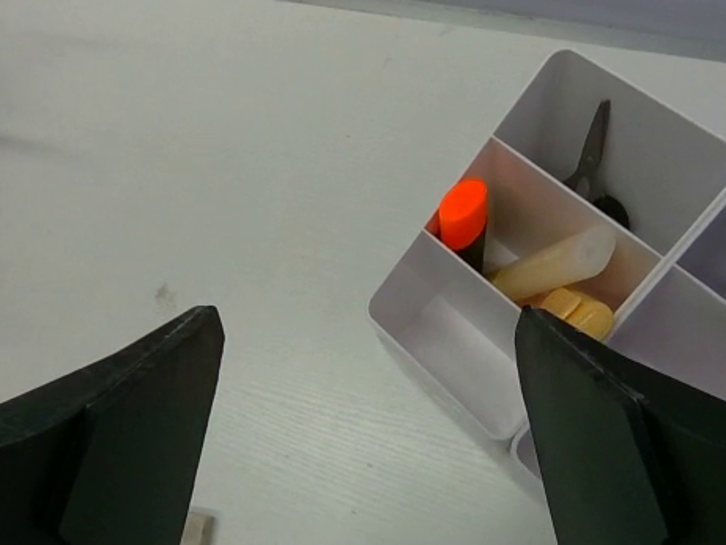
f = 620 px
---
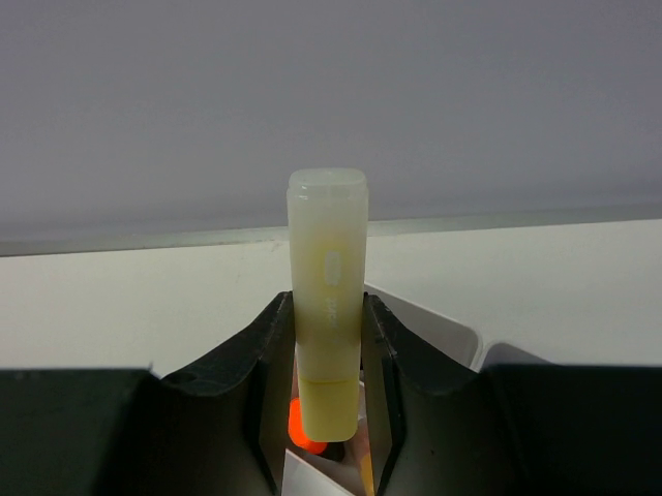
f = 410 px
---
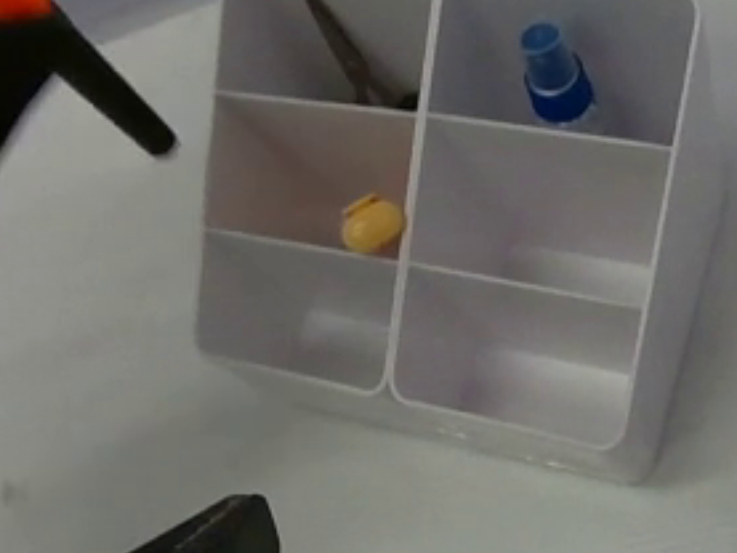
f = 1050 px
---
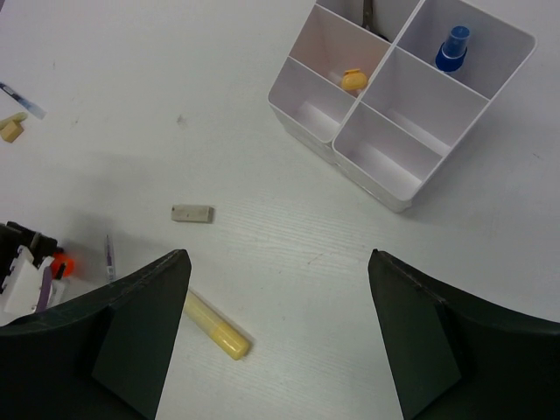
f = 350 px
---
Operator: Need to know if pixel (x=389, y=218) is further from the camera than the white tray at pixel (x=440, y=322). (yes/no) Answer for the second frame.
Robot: Yes.
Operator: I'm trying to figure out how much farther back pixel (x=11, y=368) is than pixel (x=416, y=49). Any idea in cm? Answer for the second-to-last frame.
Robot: 14.3
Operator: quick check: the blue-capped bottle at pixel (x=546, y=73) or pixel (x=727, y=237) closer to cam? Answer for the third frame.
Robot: blue-capped bottle at pixel (x=546, y=73)
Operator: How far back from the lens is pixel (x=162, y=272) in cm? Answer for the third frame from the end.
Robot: 44.6
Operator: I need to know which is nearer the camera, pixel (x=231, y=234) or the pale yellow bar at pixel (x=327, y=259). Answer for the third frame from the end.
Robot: pale yellow bar at pixel (x=327, y=259)
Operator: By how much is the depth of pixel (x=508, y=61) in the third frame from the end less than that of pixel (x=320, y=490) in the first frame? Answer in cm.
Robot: 7.1
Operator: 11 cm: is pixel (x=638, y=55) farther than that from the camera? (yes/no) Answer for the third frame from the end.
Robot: Yes.
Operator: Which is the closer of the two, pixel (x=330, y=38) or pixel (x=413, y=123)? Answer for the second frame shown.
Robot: pixel (x=330, y=38)
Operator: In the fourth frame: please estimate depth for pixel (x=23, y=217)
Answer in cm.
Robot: 53.1
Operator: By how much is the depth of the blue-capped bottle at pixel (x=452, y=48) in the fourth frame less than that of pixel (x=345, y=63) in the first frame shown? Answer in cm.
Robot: 17.7
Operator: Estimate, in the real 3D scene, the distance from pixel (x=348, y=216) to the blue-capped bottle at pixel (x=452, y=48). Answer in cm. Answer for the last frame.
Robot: 19.2
